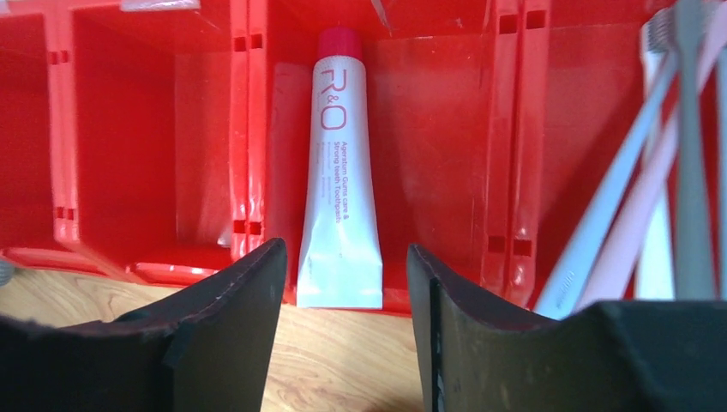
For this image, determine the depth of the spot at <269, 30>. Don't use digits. one hundred seventy-two millimetres
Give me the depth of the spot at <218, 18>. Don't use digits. one hundred ninety-six millimetres
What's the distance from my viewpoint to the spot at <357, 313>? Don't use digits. two hundred fifty-four millimetres
